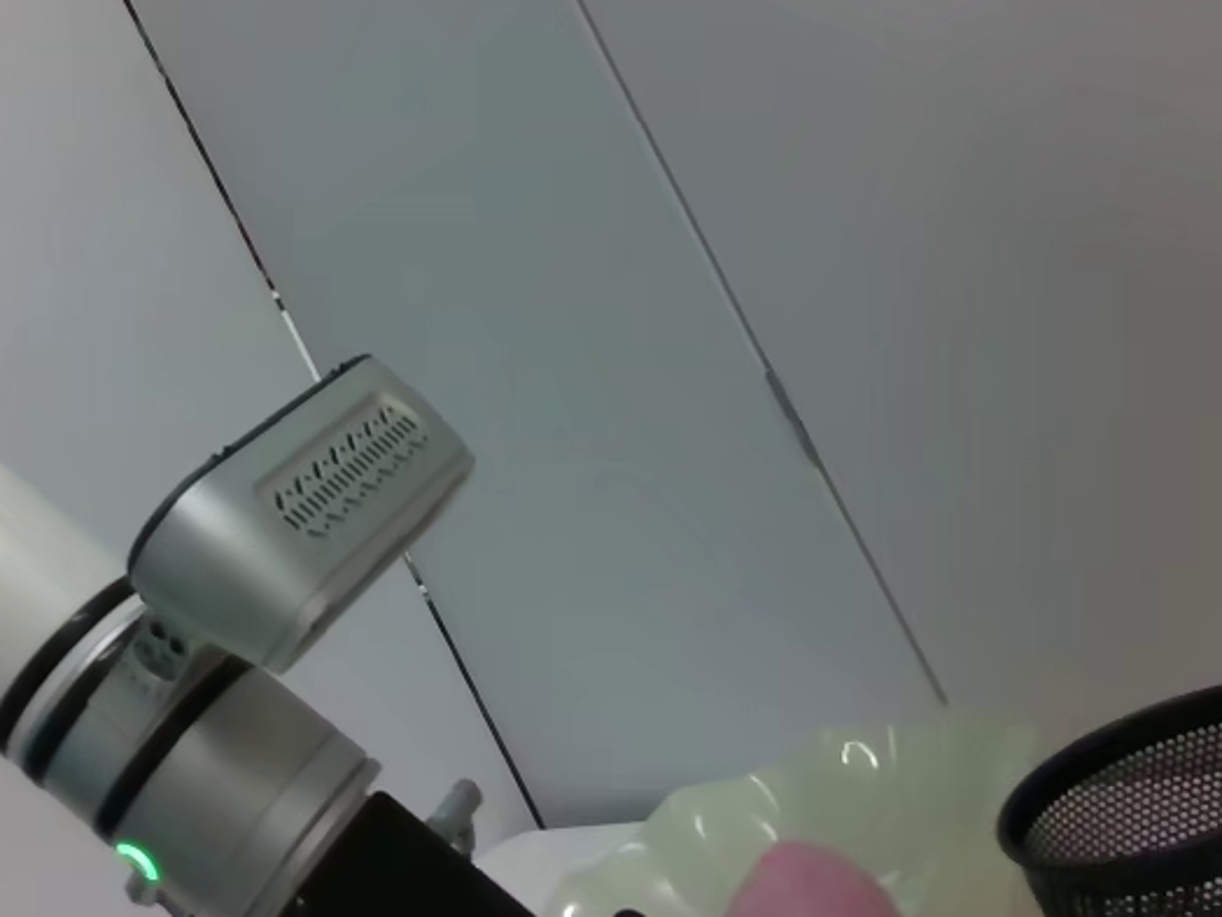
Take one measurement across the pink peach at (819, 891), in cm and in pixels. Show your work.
True size ~ 5.4 cm
Opposite edges: (735, 891), (887, 891)
Size in pixels = 887 - 735 = 152 px
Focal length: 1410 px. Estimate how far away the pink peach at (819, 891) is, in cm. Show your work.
Depth = focal length * true size / size in pixels = 1410 * 5.4 / 152 = 50.1 cm
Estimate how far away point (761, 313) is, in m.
0.635
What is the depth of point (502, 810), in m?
0.958
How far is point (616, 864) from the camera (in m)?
0.607
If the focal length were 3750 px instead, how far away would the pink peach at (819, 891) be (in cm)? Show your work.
Depth = focal length * true size / size in pixels = 3750 * 5.4 / 152 = 133.2 cm
